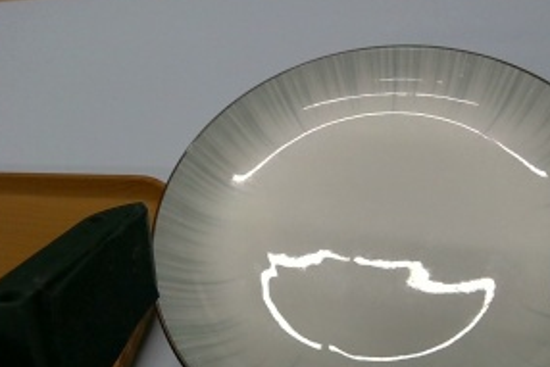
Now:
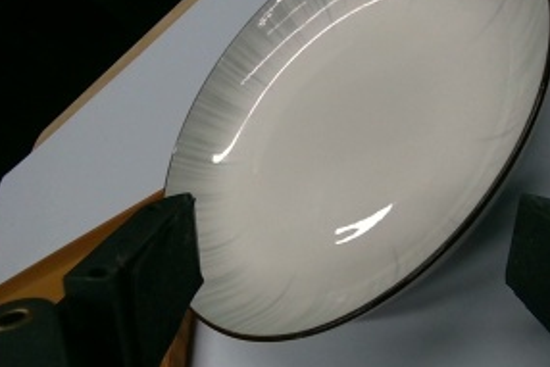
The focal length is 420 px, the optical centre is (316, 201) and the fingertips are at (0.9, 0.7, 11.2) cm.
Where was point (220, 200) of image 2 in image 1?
[217, 227]
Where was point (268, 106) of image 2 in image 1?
[299, 150]
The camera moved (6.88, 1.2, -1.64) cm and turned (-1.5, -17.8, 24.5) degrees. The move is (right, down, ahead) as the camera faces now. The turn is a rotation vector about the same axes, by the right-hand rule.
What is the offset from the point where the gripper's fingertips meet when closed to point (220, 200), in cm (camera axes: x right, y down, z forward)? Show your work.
Match in image 1: (217, 227)
Lens distortion: small
With the camera's turn undone = (217, 227) rotated by (1.5, 17.8, -24.5) degrees = (362, 226)
Shift in x = 362 - 220 = 142 px
Pixels from centre = 362 - 316 = 46 px
Depth = (focal length × move right - pixels from centre × move ahead) / shift = (420 × 6.88 - 46 × (-1.64)) / 142 = (2889.6 - (-75.44)) / 142 = 2965.04 / 142 = 20.9 cm
Right of the camera = (x - centre x) × depth / focal length = (220 - 316) × 20.9 / 420 = -4.8 cm
Down from the camera = (y - centre y) × depth / focal length = (200 - 201) × 20.9 / 420 = 0.0 cm
Offset = (right, down, depth) - fingertips = (-4.8, 0.0, 20.9) - (0.9, 0.7, 11.2) = (-5.7, -0.7, 9.7) cm
Is that point where the fingertips would close? no
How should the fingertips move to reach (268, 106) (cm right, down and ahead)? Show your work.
Match in image 1: (299, 150)
Lens distortion: small
With the camera's turn undone = (299, 150) rotated by (1.5, 17.8, -24.5) degrees = (405, 121)
Shift in x = 405 - 268 = 137 px
Pixels from centre = 405 - 316 = 89 px
Depth = (focal length × move right - pixels from centre × move ahead) / shift = (420 × 6.88 - 89 × (-1.64)) / 137 = (2889.6 - (-145.96)) / 137 = 3035.56 / 137 = 22.2 cm
Right of the camera = (x - centre x) × depth / focal length = (268 - 316) × 22.2 / 420 = -2.5 cm
Down from the camera = (y - centre y) × depth / focal length = (106 - 201) × 22.2 / 420 = -5.0 cm
Offset = (right, down, depth) - fingertips = (-2.5, -5.0, 22.2) - (0.9, 0.7, 11.2) = (-3.4, -5.7, 11.0) cm
Is that point where the fingertips would close? no
